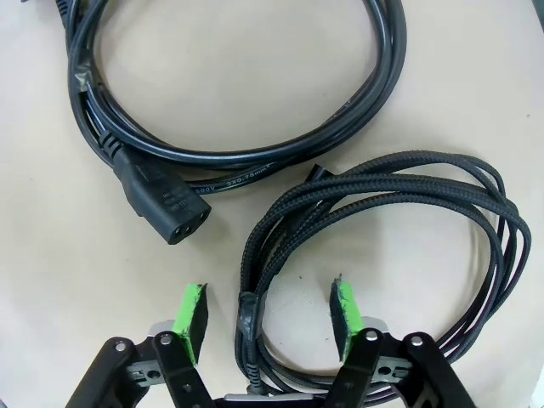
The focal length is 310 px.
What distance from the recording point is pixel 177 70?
0.425 feet

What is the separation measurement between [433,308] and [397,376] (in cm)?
9.0

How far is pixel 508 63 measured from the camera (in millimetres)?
129

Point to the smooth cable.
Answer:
(256, 153)

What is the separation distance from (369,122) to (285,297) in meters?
0.100

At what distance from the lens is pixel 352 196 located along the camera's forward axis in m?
0.143

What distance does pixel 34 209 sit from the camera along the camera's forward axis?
14.5 cm

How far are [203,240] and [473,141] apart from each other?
15.6 centimetres

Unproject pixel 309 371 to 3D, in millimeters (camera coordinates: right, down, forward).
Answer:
(24, 103, 178)

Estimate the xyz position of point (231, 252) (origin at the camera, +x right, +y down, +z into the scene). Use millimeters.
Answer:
(-21, 21, 155)

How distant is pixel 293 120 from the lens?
138mm

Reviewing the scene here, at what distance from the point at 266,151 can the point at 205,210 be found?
0.115ft

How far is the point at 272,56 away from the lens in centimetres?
13.0

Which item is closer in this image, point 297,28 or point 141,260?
point 297,28

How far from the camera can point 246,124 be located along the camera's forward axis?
138 mm

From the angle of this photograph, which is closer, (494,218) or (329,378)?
(494,218)

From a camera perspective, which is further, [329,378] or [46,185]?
[329,378]

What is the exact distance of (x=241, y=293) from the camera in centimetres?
14.1

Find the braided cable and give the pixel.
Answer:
[408, 195]
